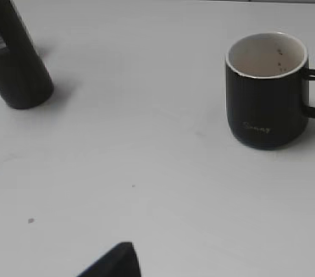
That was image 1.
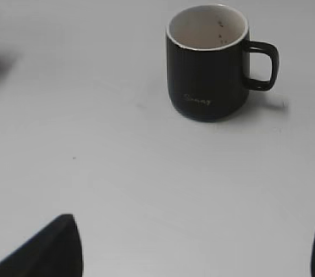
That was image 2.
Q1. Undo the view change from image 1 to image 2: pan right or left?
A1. left

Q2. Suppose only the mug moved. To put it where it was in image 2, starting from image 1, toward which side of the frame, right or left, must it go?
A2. left

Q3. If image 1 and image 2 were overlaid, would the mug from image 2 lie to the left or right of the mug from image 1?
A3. left

